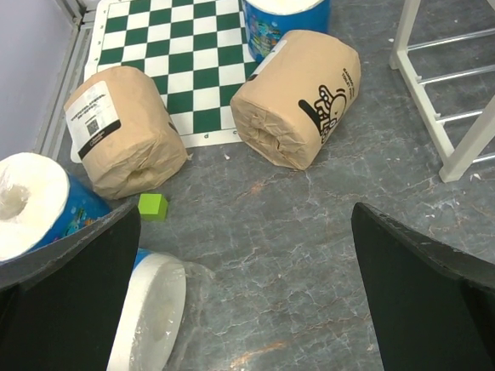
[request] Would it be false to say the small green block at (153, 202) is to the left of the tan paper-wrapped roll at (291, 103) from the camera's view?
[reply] no
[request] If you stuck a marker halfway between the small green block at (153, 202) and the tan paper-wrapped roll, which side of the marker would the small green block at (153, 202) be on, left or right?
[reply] left
